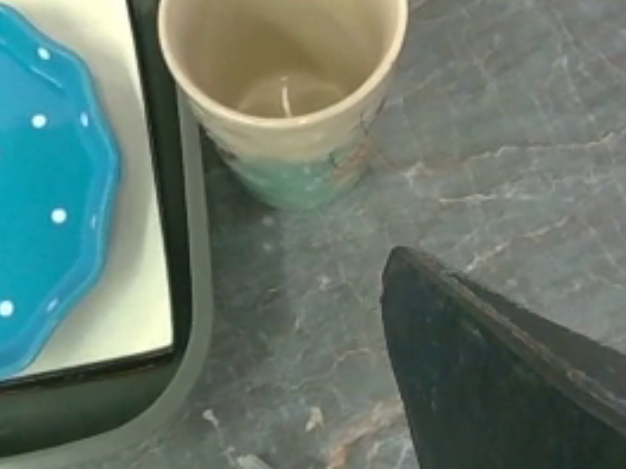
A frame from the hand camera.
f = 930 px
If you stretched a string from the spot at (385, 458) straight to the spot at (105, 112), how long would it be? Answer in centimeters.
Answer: 20cm.
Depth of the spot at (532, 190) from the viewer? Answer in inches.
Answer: 18in.
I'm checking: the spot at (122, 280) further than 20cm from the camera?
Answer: Yes.
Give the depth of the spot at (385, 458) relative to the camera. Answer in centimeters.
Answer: 43cm.
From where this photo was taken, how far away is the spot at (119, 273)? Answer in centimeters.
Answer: 42cm.
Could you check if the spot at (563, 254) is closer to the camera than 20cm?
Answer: No.
